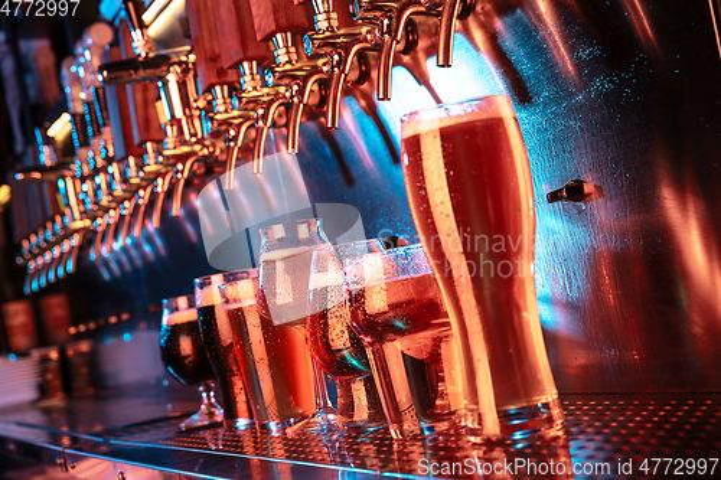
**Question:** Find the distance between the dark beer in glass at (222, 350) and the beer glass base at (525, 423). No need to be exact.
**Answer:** Approx. 389 mm

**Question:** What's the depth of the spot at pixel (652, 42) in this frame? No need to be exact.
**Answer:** Approx. 832 mm

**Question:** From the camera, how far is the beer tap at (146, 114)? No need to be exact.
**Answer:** Approx. 1403 mm

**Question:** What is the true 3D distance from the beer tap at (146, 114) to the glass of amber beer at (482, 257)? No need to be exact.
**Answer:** Approx. 763 mm

